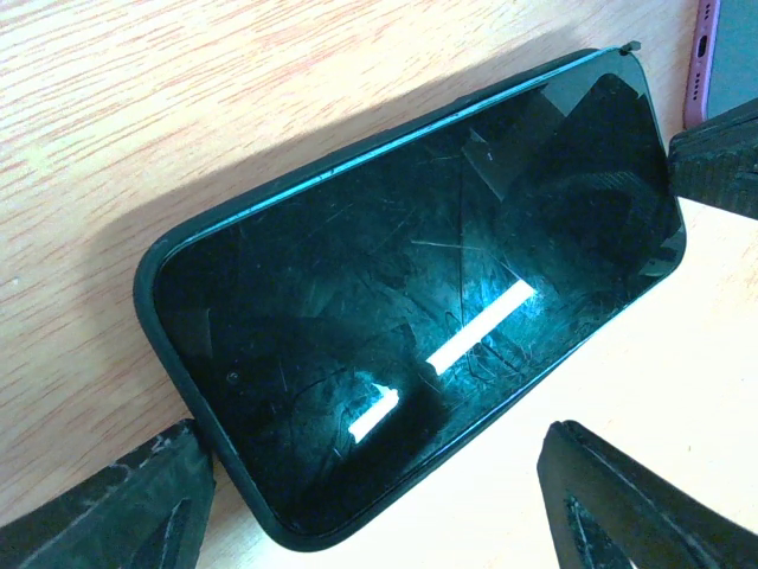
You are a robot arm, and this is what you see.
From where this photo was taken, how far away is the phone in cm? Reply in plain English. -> The phone is at a depth of 11.1 cm.
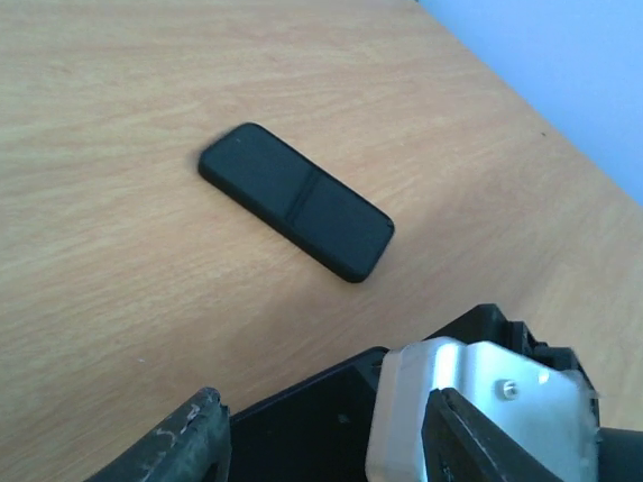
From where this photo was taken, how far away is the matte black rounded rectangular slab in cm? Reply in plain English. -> The matte black rounded rectangular slab is at a depth of 32.5 cm.
